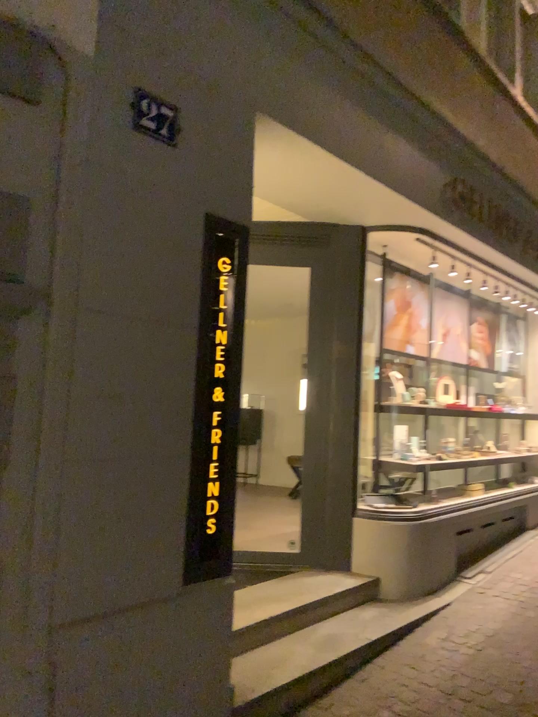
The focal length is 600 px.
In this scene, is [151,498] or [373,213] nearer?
[151,498]

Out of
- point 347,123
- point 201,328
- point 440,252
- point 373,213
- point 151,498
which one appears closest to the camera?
point 151,498

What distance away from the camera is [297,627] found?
126 inches

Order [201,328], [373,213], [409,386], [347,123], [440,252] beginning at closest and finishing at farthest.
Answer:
1. [201,328]
2. [347,123]
3. [373,213]
4. [440,252]
5. [409,386]

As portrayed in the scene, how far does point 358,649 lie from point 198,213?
7.61 ft

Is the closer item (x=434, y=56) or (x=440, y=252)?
(x=434, y=56)

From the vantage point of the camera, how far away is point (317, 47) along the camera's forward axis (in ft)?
9.82

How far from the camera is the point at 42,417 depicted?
73.3 inches

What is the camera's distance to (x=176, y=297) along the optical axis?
89.4 inches

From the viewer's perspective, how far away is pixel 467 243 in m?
4.49

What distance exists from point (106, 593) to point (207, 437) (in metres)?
0.66

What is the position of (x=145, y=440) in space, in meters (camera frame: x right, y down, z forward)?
(-0.44, 0.32, 2.15)

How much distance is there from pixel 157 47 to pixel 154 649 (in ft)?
7.16

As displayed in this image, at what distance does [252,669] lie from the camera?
8.86 ft

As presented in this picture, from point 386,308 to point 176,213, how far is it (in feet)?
9.08

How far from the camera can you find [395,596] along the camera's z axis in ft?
12.6

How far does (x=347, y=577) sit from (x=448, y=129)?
123 inches

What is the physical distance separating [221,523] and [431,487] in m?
2.73

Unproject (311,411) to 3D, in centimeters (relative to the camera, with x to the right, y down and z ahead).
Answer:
(29, 41, 405)

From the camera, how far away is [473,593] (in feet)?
13.0

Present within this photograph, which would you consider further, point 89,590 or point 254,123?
point 254,123

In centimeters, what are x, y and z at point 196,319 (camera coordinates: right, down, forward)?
(-28, -12, 234)

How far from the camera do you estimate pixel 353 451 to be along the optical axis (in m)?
4.21
